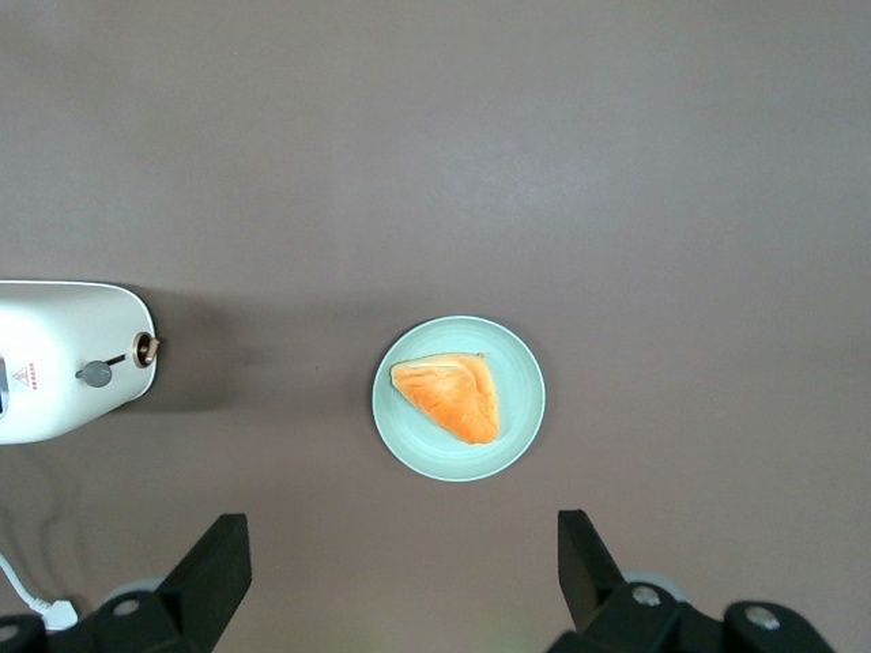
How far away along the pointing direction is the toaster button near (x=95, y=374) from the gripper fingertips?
30.3cm.

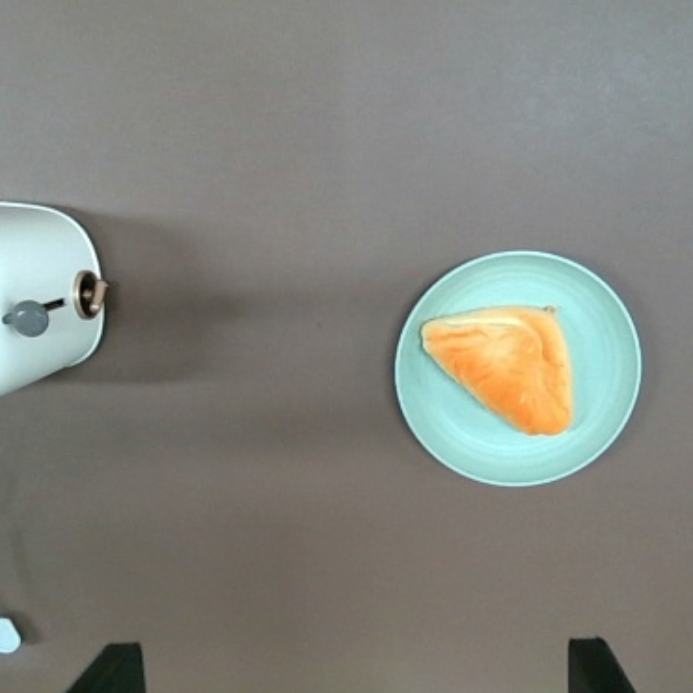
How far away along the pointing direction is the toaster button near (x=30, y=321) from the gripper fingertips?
32.3cm.

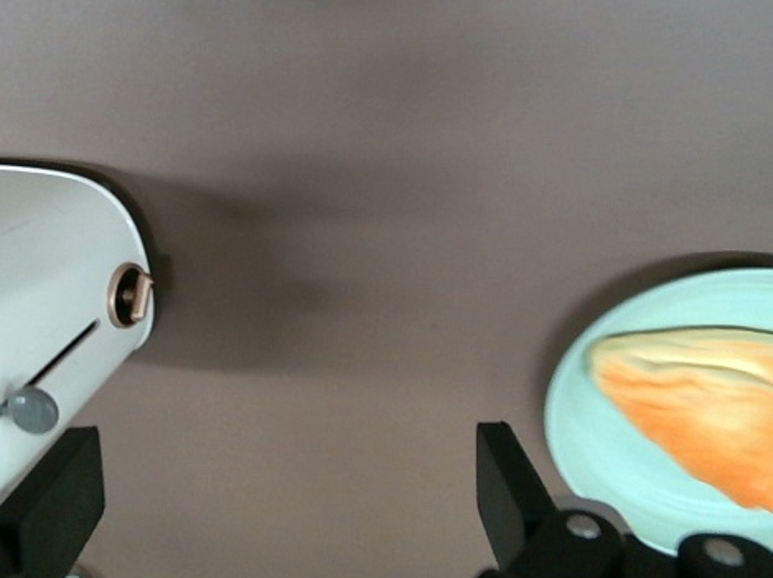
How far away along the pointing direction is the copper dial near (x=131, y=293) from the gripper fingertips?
21.8cm.

